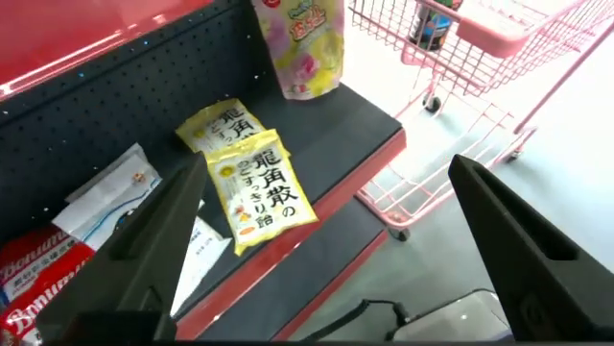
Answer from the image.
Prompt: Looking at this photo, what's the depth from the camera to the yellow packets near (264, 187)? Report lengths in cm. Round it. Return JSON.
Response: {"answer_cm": 50}

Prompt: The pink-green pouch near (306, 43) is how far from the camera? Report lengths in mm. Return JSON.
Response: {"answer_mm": 557}

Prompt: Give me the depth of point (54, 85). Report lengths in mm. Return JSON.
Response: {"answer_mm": 404}

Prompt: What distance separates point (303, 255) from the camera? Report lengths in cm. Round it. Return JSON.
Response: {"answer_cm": 87}

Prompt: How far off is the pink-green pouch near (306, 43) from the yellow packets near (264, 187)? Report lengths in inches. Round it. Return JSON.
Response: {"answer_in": 11}

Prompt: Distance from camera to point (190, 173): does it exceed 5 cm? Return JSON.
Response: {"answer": true}

